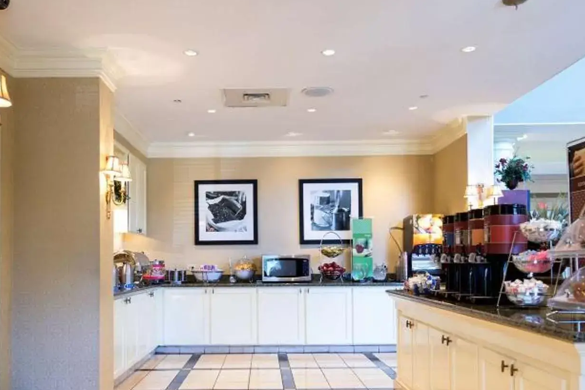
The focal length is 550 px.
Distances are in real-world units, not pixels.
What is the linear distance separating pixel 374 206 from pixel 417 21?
4.29 meters

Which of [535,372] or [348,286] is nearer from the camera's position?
[535,372]

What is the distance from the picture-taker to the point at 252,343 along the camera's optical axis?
281 inches

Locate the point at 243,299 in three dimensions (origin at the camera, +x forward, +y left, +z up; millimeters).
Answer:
(7185, 674, -1426)

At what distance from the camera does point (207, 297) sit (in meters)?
7.17

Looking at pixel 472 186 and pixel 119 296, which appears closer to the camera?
pixel 119 296

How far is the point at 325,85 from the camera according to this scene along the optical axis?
545 centimetres

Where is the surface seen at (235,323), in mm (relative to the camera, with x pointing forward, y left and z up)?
(7138, 780, -1740)

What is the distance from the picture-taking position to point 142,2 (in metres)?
3.57

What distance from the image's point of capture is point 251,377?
5641 mm

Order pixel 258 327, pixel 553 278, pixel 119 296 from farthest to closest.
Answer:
1. pixel 258 327
2. pixel 119 296
3. pixel 553 278

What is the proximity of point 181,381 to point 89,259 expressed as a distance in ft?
6.12

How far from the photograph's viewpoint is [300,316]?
23.5 feet

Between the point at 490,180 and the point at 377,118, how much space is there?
4.85 feet

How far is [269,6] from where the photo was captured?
372cm

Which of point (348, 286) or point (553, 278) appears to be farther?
point (348, 286)

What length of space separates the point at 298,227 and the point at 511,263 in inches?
192

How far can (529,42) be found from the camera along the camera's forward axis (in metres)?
4.50

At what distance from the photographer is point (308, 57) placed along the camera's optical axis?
4.68 metres

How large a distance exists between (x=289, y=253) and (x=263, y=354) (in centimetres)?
161

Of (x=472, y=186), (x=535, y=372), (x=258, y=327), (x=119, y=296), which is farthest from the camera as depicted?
(x=258, y=327)

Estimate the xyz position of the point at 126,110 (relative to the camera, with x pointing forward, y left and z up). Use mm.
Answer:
(6100, 1862, 901)

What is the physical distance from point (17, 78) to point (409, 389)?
4.04 m
